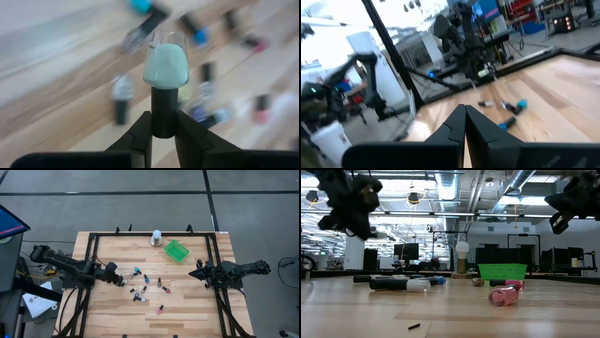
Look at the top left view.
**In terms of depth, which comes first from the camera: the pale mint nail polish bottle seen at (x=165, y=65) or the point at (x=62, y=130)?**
pale mint nail polish bottle seen at (x=165, y=65)

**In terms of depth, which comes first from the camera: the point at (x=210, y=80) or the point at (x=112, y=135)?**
point at (x=112, y=135)

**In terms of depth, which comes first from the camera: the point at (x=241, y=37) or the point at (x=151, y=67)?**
point at (x=151, y=67)

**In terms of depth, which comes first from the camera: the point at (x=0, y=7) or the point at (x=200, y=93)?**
point at (x=0, y=7)

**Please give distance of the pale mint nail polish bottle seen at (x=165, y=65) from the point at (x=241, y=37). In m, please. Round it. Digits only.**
0.33

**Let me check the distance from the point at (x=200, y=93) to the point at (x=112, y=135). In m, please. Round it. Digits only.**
0.16

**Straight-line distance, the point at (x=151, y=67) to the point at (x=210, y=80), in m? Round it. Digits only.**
0.23

